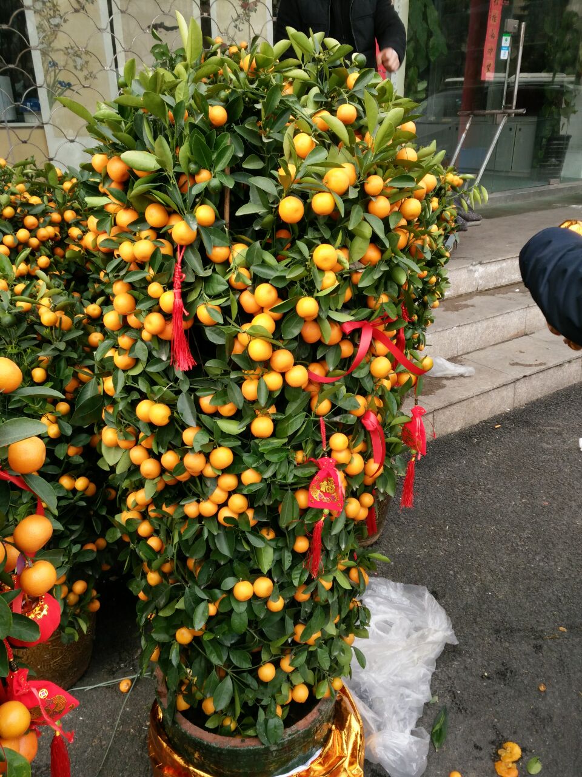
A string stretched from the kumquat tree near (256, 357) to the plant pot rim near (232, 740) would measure 0.7 meters.
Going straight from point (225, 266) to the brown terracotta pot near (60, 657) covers 1.0 meters.
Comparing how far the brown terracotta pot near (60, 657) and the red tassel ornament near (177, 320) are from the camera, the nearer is the red tassel ornament.
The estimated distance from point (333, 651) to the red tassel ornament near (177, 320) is 0.7 meters.
